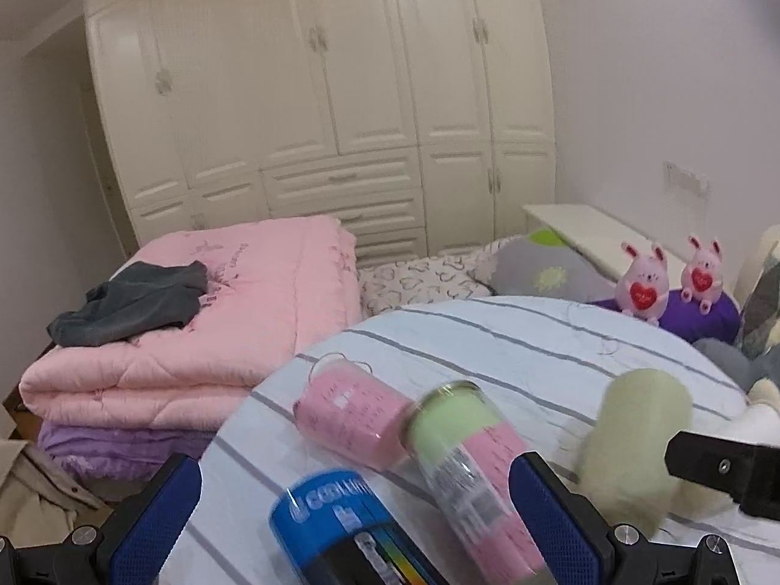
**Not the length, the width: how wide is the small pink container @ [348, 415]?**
Approximately 7.5cm.

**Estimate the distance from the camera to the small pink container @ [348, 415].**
Approximately 24.1cm.

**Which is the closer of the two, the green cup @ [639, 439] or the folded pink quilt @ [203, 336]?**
The green cup.

